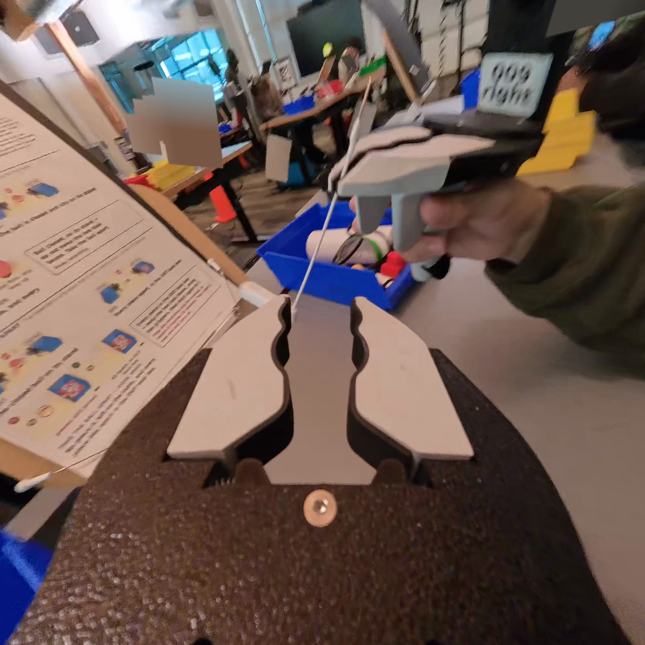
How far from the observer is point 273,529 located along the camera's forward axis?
0.152ft

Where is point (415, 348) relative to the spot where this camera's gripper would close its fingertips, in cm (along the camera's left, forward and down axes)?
(-3.2, -5.0, 2.0)

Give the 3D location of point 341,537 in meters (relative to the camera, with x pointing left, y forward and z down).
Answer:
(-0.003, 0.045, 0.036)

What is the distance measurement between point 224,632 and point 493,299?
47.9 centimetres

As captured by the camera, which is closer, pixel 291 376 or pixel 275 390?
pixel 275 390

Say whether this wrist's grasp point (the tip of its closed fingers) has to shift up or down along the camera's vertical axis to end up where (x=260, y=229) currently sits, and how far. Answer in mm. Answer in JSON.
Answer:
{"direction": "up", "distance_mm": 974}

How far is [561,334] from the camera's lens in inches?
13.70

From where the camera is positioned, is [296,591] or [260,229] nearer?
[296,591]

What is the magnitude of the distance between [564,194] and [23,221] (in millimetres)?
532

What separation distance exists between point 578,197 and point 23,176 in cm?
56.0

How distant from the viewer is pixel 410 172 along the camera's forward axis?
0.132 metres

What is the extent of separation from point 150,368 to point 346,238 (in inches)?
15.69

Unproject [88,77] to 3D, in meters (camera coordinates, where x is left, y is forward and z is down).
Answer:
(4.231, 4.886, -4.425)

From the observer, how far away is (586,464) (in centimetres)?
25.0

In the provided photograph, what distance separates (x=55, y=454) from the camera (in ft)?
0.857

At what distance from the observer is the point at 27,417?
257mm

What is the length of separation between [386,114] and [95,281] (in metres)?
5.398

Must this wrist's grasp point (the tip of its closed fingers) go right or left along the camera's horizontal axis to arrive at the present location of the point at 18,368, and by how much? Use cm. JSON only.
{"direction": "left", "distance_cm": 29.4}

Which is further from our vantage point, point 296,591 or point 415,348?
point 415,348

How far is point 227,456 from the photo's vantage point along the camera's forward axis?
62 mm

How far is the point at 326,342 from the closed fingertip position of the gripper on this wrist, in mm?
316

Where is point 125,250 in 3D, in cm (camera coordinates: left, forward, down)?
(25.3, 34.9, -9.3)

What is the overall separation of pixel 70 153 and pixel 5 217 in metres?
0.116

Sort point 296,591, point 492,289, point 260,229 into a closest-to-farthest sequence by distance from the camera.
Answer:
point 296,591 < point 492,289 < point 260,229

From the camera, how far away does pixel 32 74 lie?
4801mm

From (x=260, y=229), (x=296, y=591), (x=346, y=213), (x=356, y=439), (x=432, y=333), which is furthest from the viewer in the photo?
(x=260, y=229)

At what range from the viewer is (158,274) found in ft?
1.199
